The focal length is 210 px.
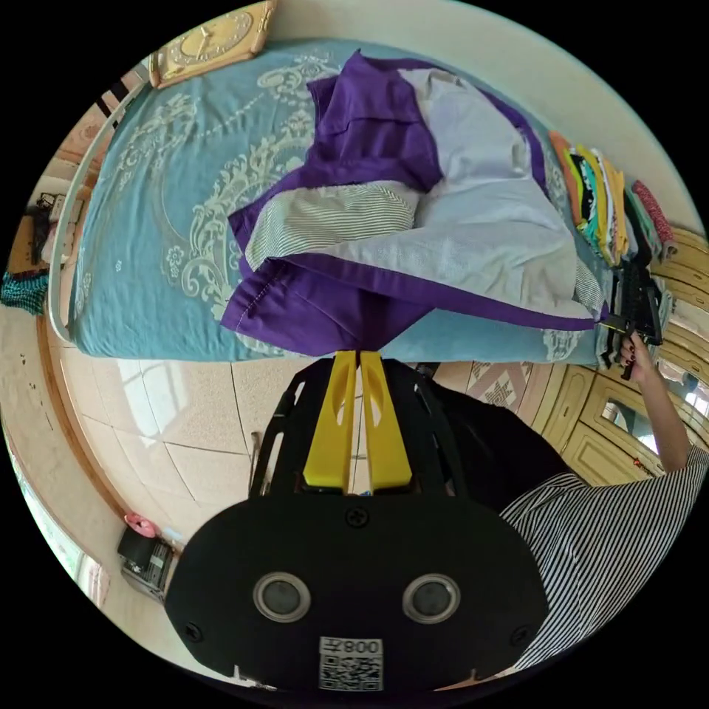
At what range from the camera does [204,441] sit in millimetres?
828

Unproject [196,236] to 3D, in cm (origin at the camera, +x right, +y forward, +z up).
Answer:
(-24.5, 22.6, 18.7)

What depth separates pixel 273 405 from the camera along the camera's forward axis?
827 mm

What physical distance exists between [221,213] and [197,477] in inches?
53.11

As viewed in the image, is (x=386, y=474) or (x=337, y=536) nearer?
(x=337, y=536)

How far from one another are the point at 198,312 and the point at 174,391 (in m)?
0.815

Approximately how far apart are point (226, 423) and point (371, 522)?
3.337 feet

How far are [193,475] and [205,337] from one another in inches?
46.75

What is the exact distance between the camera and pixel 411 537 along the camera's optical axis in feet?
0.135

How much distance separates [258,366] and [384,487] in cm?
81.7

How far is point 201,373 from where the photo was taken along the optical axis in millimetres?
743

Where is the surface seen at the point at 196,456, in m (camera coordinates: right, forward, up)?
(-0.873, 0.845, -0.529)

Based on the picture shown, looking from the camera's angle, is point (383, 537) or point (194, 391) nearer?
point (383, 537)

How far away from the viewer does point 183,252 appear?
22.8 centimetres

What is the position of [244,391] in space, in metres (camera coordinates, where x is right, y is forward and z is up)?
(-0.472, 0.791, -0.134)

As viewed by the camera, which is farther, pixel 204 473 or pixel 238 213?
pixel 204 473

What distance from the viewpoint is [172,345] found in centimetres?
26.4

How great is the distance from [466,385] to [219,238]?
1.072 metres

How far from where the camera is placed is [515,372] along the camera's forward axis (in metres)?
1.000

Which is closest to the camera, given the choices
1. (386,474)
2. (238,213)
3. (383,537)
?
(383,537)

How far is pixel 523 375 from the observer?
102.3 centimetres

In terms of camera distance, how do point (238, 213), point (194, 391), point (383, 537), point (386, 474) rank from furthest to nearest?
point (194, 391), point (238, 213), point (386, 474), point (383, 537)

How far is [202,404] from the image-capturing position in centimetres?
78.0
